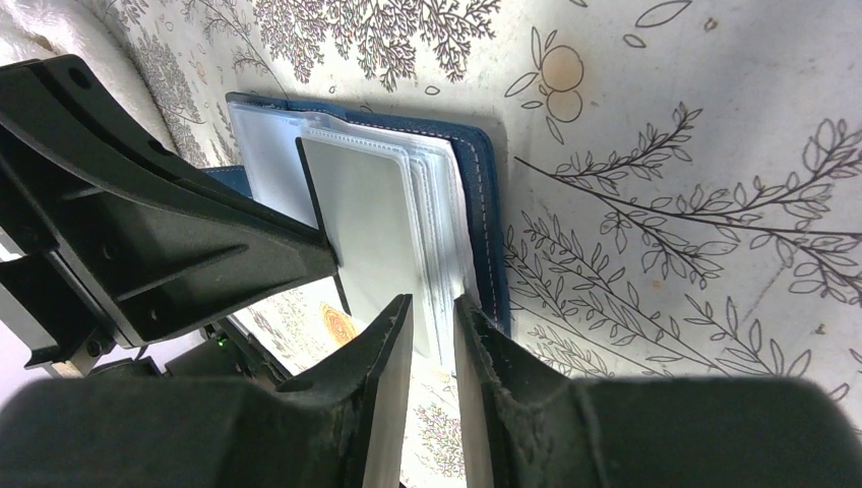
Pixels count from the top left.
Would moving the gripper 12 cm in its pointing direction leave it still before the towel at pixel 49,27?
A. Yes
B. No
A. Yes
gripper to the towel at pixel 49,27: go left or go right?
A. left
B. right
A. left
